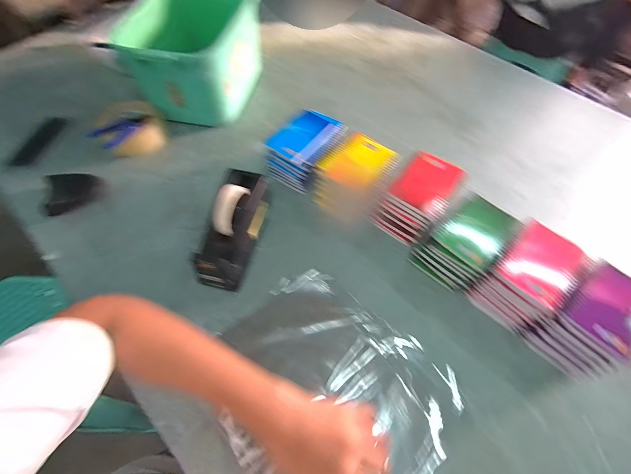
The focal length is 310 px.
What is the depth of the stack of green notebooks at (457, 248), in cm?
55.2
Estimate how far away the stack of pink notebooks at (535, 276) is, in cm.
51.1
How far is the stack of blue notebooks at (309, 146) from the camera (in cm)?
63.7
